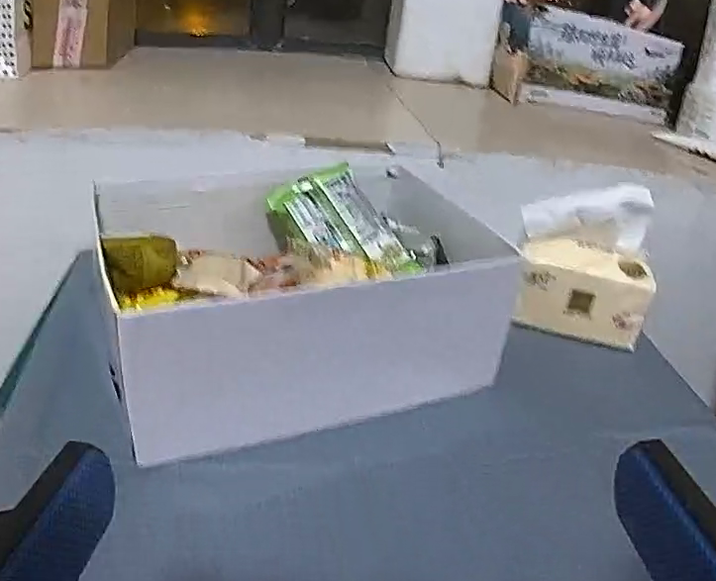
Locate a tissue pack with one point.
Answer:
[584, 277]

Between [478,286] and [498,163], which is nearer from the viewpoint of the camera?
[478,286]

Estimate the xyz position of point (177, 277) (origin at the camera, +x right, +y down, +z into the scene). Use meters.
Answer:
(-0.130, -0.009, 0.427)

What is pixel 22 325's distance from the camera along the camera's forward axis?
0.648 meters

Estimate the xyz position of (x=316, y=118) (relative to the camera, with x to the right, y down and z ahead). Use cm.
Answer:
(-4.8, -19.5, 67.0)

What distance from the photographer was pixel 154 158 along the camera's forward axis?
1.893 ft

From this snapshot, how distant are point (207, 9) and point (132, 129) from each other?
1.892 feet

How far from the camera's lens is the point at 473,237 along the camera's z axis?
19.11 inches

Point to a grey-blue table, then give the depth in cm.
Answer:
[381,574], 32.4 cm

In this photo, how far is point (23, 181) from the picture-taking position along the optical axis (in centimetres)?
56.3

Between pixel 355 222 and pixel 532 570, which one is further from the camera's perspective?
pixel 355 222

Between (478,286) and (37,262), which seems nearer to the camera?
(478,286)

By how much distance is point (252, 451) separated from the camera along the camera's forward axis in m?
0.397

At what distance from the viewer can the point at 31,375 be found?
1.394 ft

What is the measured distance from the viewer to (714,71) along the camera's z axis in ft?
2.683

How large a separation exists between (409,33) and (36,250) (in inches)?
25.46

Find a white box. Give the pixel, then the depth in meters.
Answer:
(317, 351), 0.381 meters

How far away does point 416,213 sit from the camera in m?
0.559

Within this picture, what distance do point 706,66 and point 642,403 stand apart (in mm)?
661

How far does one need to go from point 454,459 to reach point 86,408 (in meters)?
0.265
